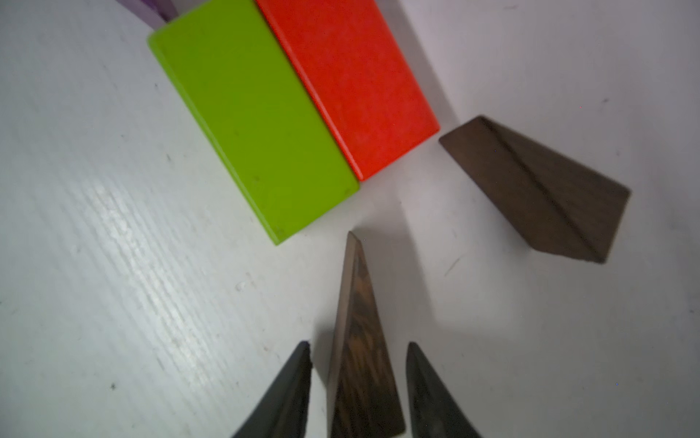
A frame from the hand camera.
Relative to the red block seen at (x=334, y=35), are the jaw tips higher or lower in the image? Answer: lower
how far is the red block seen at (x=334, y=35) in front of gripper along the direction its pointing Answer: 1.9 centimeters
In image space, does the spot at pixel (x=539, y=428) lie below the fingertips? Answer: yes
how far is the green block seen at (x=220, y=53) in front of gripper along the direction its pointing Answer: 1.4 centimeters
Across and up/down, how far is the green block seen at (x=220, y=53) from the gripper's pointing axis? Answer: left: 3.6 centimeters; up: 9.5 centimeters
